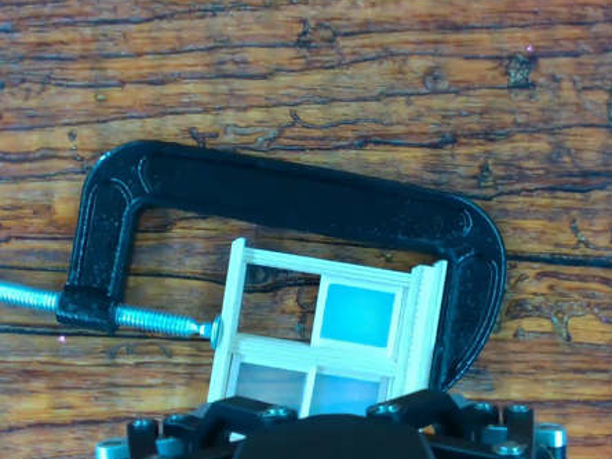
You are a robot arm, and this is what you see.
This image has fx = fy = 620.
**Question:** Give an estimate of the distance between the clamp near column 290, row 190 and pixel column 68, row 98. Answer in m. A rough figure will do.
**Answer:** 0.17 m

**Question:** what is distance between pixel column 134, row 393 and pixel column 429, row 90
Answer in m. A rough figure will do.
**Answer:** 0.30 m

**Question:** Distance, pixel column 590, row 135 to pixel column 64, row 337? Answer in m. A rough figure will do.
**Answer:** 0.40 m

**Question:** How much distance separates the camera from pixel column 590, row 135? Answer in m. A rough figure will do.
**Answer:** 0.43 m

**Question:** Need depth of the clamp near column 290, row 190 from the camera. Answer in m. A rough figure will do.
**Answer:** 0.42 m

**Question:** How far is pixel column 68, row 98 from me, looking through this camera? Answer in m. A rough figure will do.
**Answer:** 0.44 m

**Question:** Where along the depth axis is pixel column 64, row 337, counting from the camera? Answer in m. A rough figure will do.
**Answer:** 0.45 m

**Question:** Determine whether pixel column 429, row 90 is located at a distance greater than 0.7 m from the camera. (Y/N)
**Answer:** N

